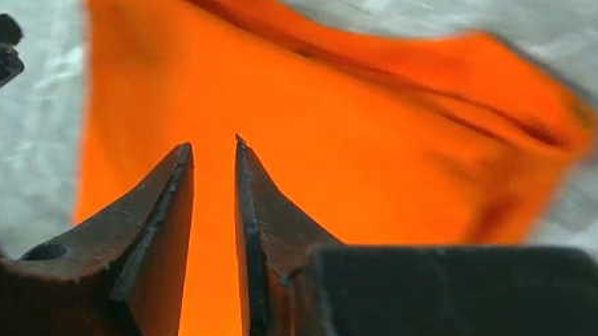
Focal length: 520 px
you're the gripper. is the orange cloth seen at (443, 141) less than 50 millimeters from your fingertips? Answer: no
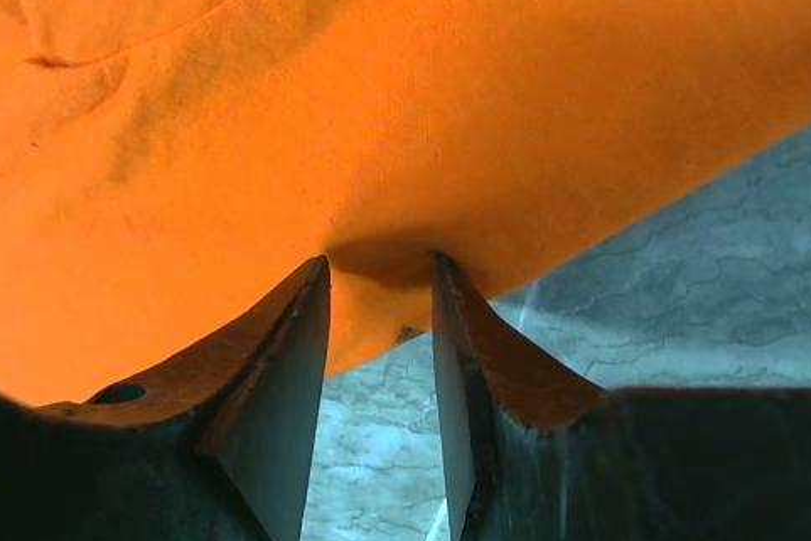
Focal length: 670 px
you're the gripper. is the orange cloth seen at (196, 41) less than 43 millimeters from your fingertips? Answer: no
